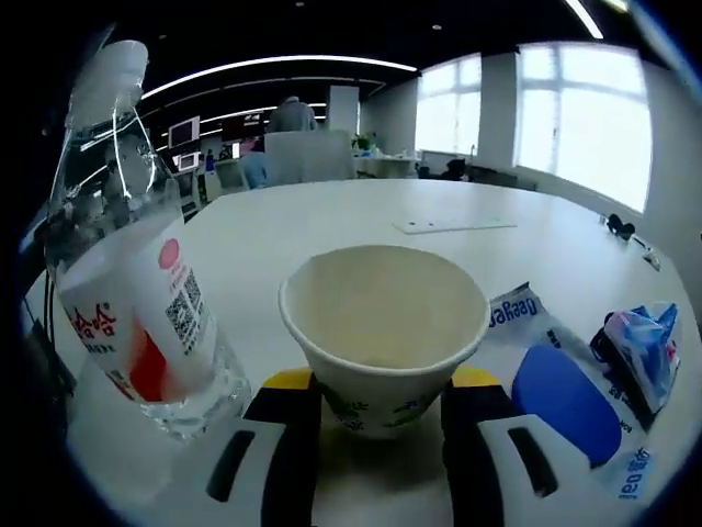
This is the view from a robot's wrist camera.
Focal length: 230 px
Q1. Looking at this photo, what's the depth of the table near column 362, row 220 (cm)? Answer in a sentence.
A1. The range from the camera to the table near column 362, row 220 is 40.3 cm.

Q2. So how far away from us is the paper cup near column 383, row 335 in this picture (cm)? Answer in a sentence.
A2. Seen from the camera, the paper cup near column 383, row 335 lies at a depth of 12.1 cm.

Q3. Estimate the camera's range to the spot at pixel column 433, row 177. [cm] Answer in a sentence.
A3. From the lens, the spot at pixel column 433, row 177 is about 246.5 cm away.

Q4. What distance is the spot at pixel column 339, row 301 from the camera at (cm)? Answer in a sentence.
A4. The distance from the camera to the spot at pixel column 339, row 301 is 10.9 cm.

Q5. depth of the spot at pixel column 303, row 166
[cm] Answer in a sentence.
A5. Relative to the camera, the spot at pixel column 303, row 166 sits at a depth of 100.2 cm.

